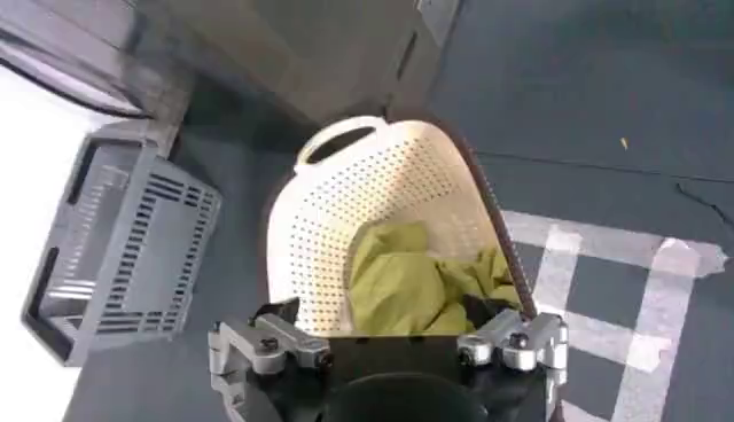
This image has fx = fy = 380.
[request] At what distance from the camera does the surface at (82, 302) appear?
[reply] about 59.5 centimeters
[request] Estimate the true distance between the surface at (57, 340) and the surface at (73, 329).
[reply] about 2.4 centimeters
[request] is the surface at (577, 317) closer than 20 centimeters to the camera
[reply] no
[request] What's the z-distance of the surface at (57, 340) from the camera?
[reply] about 50.7 centimeters
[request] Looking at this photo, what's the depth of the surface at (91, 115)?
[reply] about 69.0 centimeters
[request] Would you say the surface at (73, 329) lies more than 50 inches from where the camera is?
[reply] no
